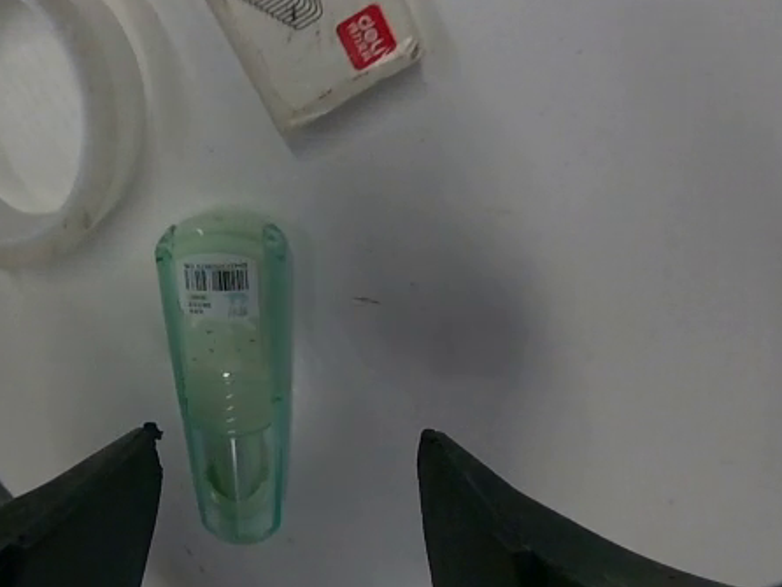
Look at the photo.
What's the horizontal offset of the eraser from the tool tip in this view?

right by 0.005 meters

Determine the left-right offset of the small red tag from the fingertips.

right by 0.016 meters

Where is the white barcode sticker left-right relative to the gripper fingers, and how far?

left by 0.014 meters

Compute the distance along the gripper's forward axis from the finger tips to the small red tag.

0.038 meters

